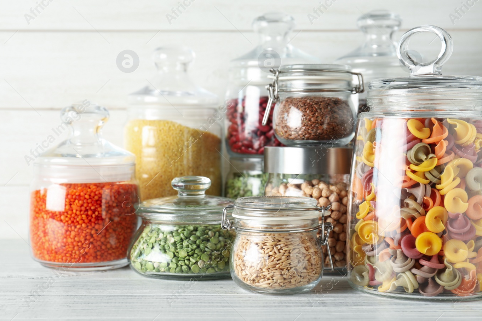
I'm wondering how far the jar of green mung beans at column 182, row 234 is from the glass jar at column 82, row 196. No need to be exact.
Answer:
12 centimeters
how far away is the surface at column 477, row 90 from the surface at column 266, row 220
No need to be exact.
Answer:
23 centimeters
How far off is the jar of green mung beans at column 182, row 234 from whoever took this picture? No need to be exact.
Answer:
74 centimeters
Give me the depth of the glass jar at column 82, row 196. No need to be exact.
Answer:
78 centimeters
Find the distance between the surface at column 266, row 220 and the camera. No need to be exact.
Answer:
69 centimeters
